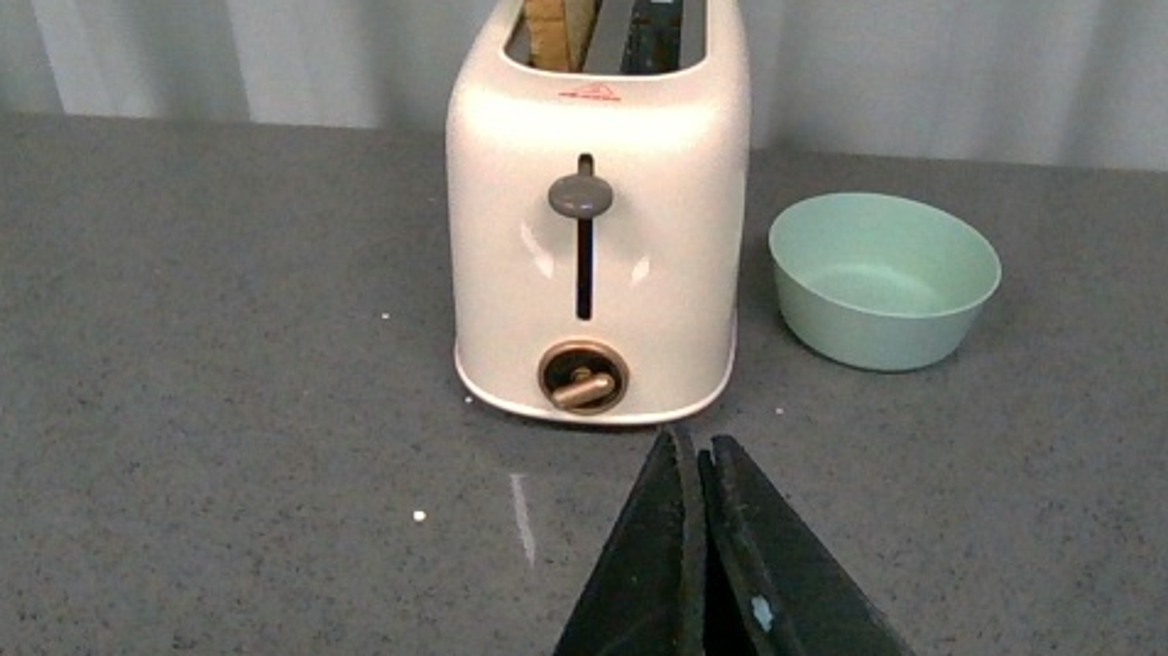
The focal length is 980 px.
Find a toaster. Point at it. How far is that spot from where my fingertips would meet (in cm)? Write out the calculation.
Where the fingertips would meet: pixel (687, 467), depth ≈ 10.2 cm
Toaster: pixel (598, 175), depth ≈ 36.5 cm
Ahead = object depth − fingertip depth = 36.5 − 10.2 = 26.3 cm
Right of the fingertips ≈ -1.0 cm
Down from the fingertips ≈ -5.4 cm
Total distance = √(ahead² + right² + down²) = √(26.3² + (-1.0)² + (-5.4)²) = 26.9 cm
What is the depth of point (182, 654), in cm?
34.7
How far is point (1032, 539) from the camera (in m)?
0.402
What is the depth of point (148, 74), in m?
0.724
